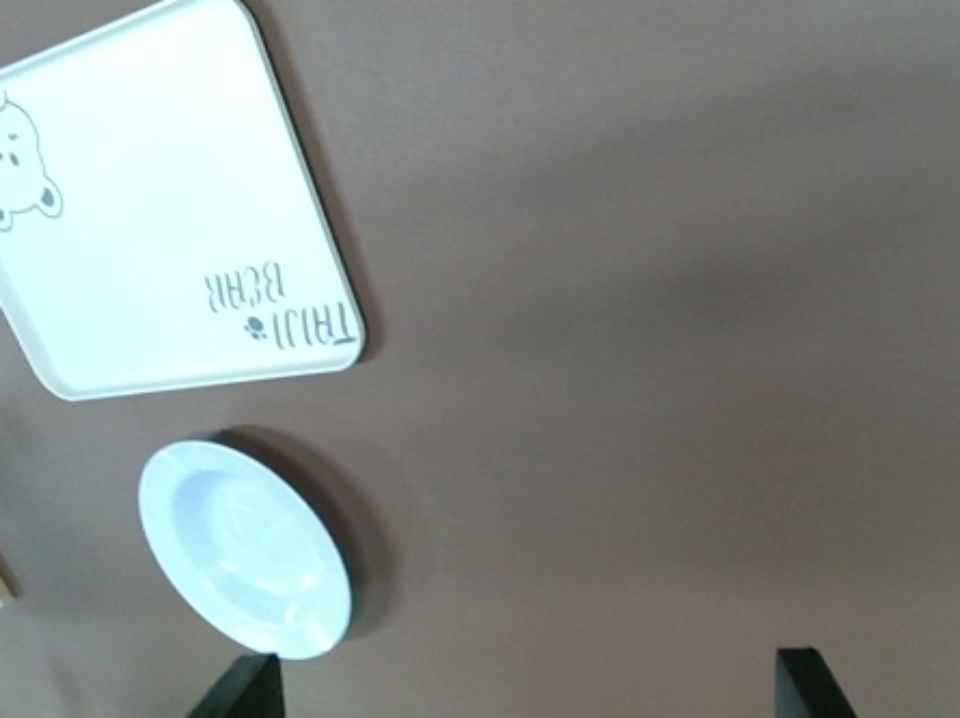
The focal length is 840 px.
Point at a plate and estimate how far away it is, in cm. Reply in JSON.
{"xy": [242, 546], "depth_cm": 74.0}
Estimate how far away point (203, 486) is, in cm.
71.2
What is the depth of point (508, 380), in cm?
56.8
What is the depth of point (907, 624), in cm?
52.4
